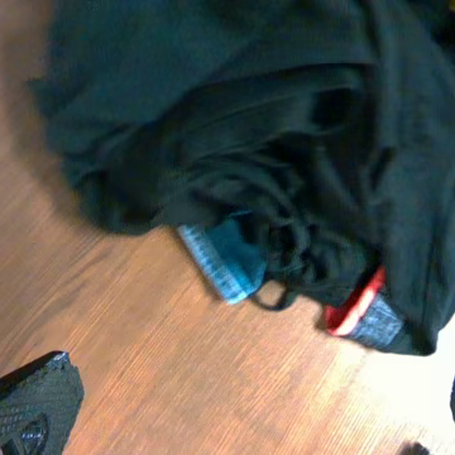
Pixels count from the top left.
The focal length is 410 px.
fingers to the cloth located at <301, 113> forward along the gripper's pointing direction	0.14 meters
sideways move to the cloth located at <301, 113>	right by 0.02 meters
the cloth located at <301, 113> up/down offset (gripper frame)	up by 0.04 meters
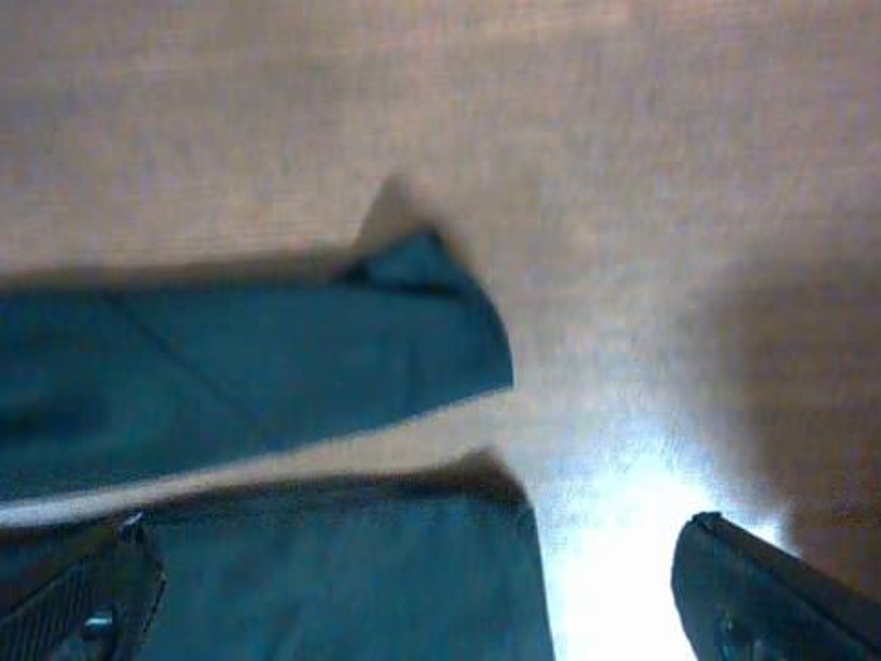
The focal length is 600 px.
fingers to the cloth located at <19, 393> forward along the gripper's pointing direction	0.14 meters
sideways move to the cloth located at <19, 393>	left by 0.16 meters
